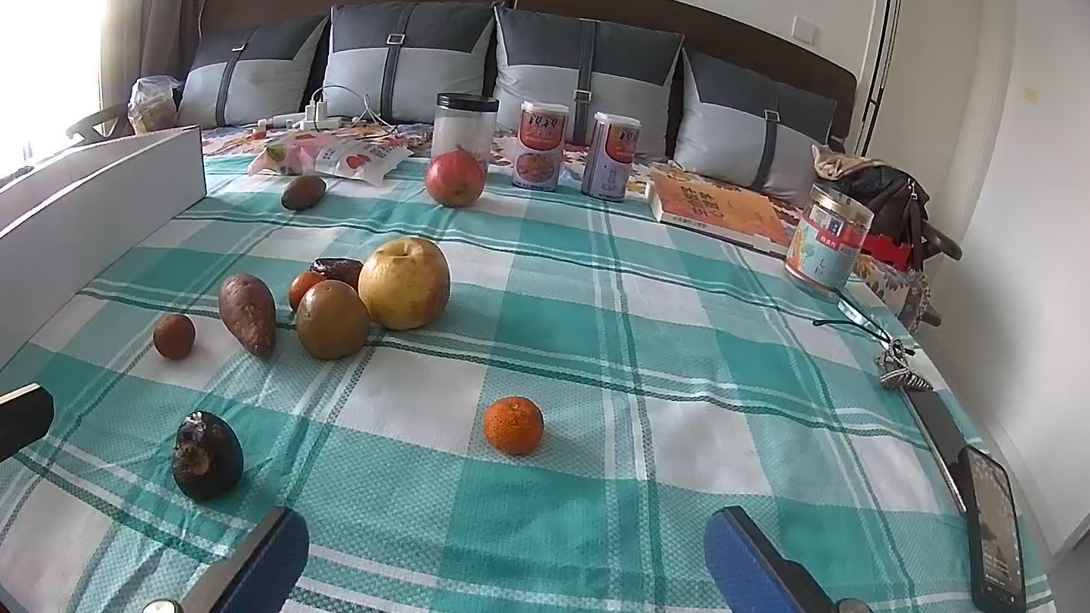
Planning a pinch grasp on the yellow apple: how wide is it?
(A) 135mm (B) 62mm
B
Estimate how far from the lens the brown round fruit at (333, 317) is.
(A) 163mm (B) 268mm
B
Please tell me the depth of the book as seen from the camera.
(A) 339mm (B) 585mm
B
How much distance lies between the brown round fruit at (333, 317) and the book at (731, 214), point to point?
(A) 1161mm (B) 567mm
B
